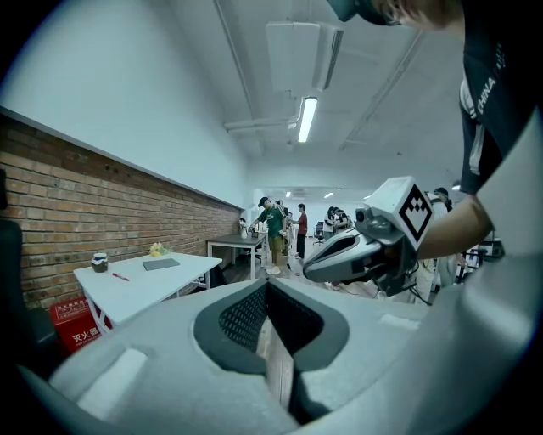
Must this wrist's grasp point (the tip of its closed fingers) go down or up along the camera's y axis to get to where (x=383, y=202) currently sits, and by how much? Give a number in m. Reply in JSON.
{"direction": "up", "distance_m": 0.071}

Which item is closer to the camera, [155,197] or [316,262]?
[316,262]

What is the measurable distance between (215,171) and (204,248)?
1.228 metres

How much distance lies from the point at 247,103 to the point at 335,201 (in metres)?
4.723

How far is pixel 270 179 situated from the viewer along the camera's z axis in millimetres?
3735

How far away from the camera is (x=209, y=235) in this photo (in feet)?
6.634

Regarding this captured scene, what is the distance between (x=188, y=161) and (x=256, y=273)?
231.1 cm

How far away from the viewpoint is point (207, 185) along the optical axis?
1702 millimetres

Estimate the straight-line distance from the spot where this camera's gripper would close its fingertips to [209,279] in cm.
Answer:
105.9

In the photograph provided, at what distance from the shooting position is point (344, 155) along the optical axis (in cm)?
348.2

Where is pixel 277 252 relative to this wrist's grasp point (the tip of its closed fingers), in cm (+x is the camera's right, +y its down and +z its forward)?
(19.2, 77.7, 266.2)

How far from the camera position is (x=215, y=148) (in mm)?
1848

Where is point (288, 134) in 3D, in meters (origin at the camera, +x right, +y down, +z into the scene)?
(0.497, -1.914, 2.733)

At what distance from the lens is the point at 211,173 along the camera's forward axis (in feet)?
5.911

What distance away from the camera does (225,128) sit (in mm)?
2085

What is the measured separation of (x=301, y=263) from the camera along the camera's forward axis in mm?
3225

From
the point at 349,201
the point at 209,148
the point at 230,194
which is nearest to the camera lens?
the point at 209,148

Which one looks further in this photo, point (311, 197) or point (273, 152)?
point (311, 197)

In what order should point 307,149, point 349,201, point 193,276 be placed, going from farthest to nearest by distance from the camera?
point 349,201 > point 307,149 > point 193,276

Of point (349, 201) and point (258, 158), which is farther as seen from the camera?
point (349, 201)

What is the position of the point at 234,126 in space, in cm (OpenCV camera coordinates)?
(-60.9, -163.1, 203.5)

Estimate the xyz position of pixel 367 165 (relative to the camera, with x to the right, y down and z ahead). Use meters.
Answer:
(3.260, -1.637, 3.418)

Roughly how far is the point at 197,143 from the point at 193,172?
15.53 inches

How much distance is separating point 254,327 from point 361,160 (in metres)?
4.908

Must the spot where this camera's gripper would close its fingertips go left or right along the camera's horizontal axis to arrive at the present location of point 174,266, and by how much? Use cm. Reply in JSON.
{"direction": "left", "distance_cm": 60.3}

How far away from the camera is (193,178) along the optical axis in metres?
1.372

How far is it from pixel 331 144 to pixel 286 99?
2058mm
